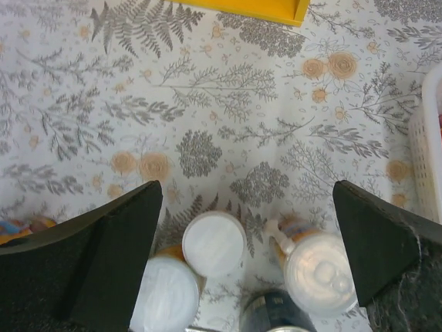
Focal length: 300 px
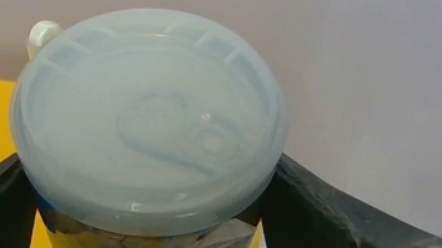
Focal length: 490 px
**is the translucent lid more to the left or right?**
left

